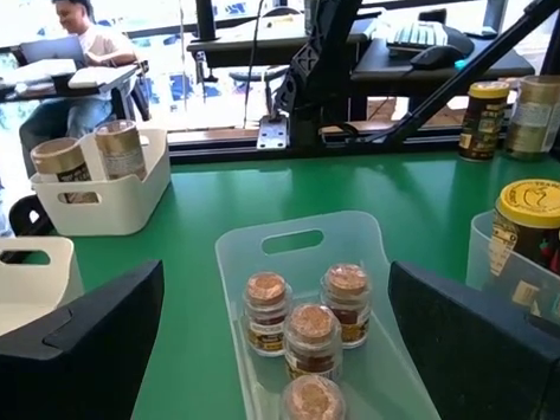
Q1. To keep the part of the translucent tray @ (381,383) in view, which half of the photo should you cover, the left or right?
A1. left

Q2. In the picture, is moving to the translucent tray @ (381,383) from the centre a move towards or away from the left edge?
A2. away from

